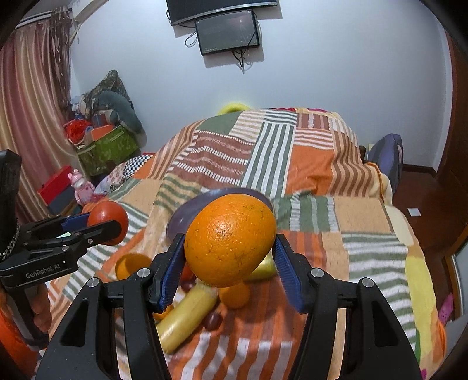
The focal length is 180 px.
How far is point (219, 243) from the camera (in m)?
0.090
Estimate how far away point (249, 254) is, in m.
0.091
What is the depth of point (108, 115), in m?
1.182
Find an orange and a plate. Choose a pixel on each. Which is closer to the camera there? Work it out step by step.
Orange: at (230, 236), depth ≈ 9.1 cm
Plate: at (184, 215), depth ≈ 34.8 cm
Depths: 9.1 < 34.8
Closer to the camera: orange
